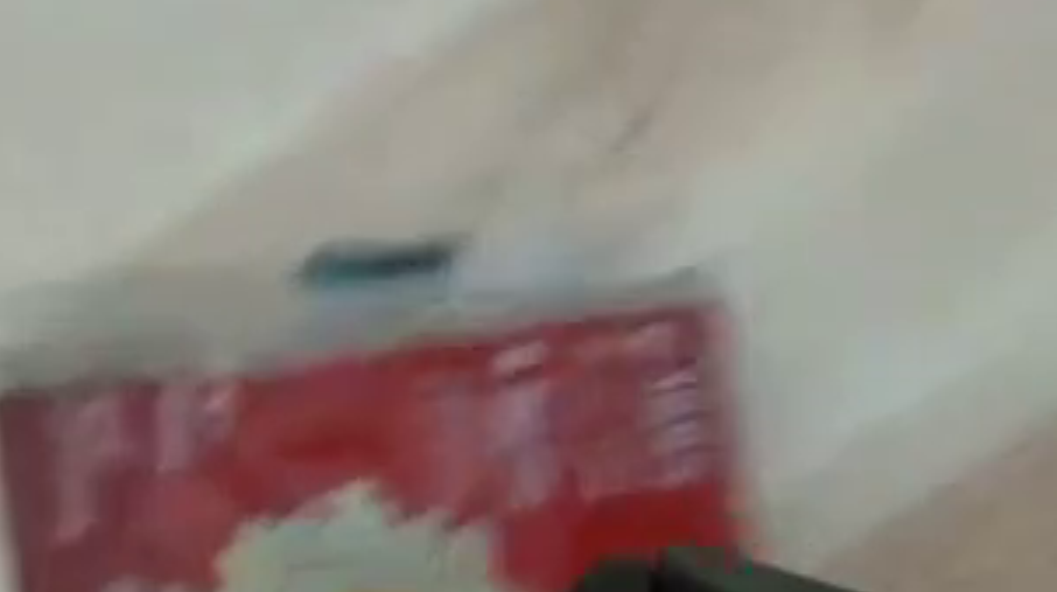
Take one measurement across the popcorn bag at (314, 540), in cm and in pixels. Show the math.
True size ≈ 10.2 cm
Edges: (18, 581), (736, 483)
Apparent size = sqrt((736 - 18)^2 + (581 - 483)^2) = 725 px
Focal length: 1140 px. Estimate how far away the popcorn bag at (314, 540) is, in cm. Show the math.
Depth = focal length * true size / apparent size = 1140 * 10.2 / 725 = 16.0 cm
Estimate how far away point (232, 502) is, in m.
0.160
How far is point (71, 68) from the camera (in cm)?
16.7
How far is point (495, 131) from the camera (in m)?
0.170
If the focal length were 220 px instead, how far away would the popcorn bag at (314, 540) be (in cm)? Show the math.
Depth = focal length * true size / apparent size = 220 * 10.2 / 725 = 3.1 cm
